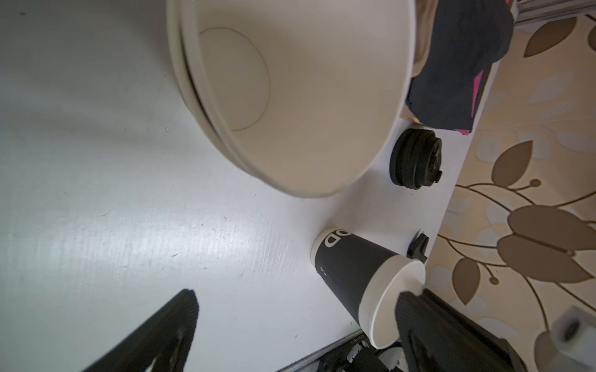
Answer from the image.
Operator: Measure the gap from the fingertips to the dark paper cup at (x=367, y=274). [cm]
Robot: roughly 13.5 cm
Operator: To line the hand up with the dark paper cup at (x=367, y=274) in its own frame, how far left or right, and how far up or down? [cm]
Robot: 7.1 cm right; 7.7 cm down
